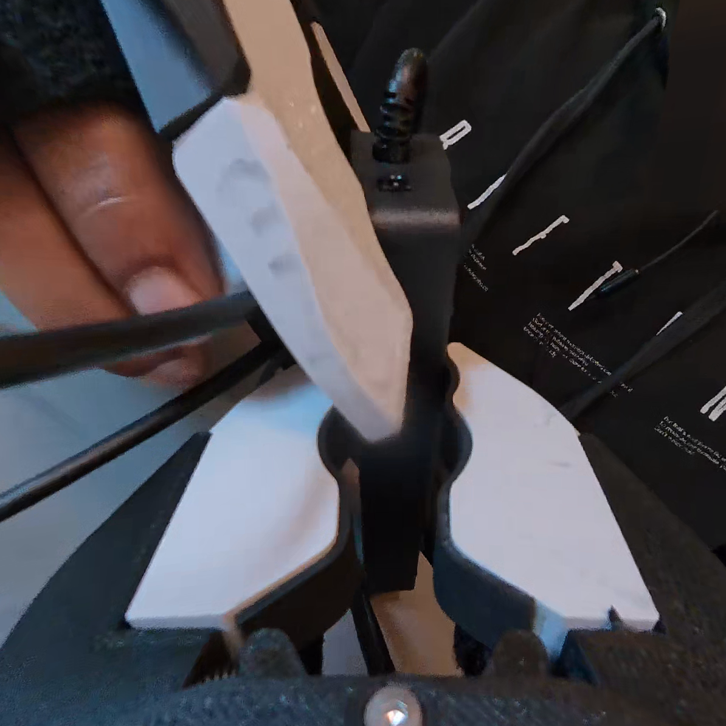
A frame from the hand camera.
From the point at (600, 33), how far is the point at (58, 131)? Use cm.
About 30.9 cm apart.
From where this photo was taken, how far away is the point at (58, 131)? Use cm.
It's about 7.7 cm away.
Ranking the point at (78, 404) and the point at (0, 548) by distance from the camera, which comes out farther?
It would be the point at (78, 404).
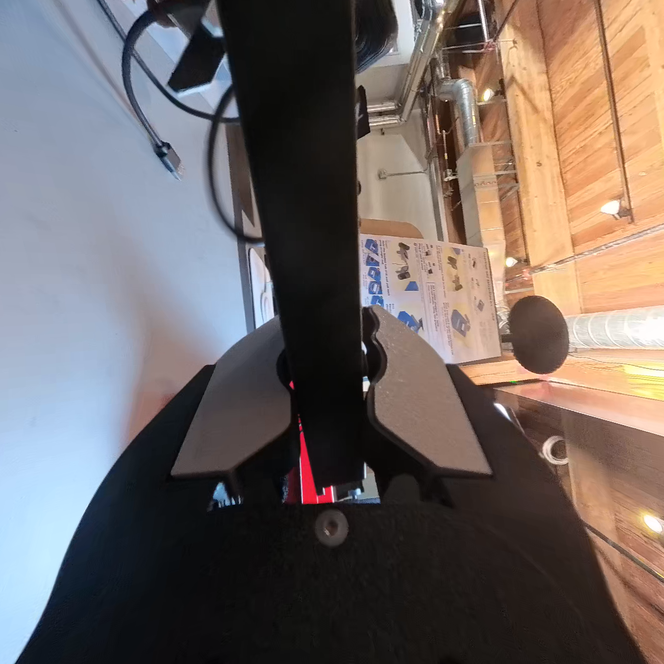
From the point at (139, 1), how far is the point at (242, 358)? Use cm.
About 31.3 cm apart.
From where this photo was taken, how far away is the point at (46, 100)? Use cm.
It's about 13.8 cm away.
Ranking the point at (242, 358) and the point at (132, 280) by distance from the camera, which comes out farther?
It would be the point at (132, 280).
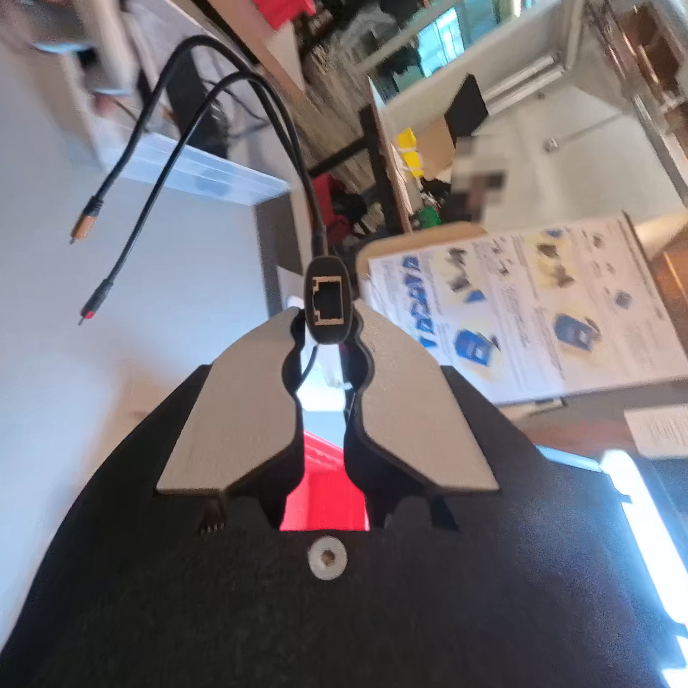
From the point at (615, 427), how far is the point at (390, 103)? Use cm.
About 482.8 cm apart.
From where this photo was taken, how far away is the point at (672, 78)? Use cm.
It's about 298.3 cm away.
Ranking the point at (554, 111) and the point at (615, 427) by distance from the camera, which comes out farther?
It would be the point at (554, 111).
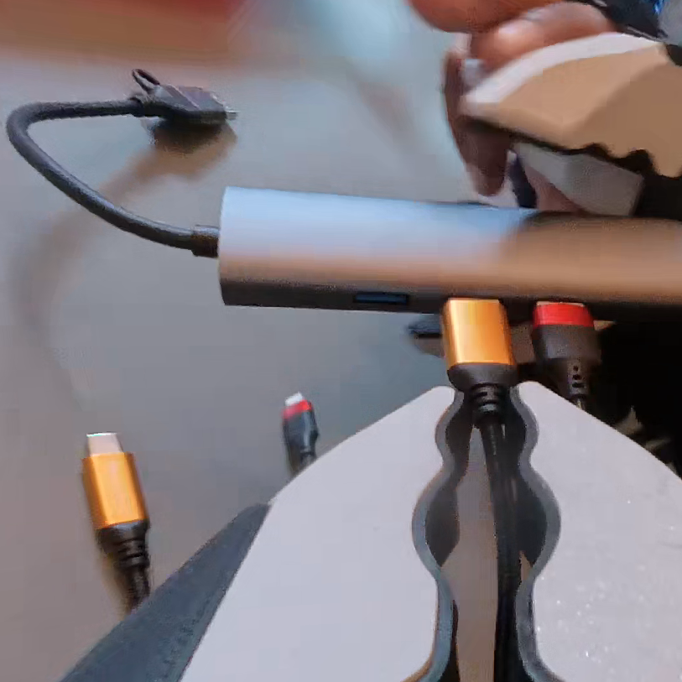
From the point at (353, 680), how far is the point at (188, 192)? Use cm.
About 23.4 cm apart.
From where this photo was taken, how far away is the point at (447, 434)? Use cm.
It's about 11.0 cm away.
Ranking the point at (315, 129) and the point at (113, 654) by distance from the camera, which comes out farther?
It would be the point at (315, 129).
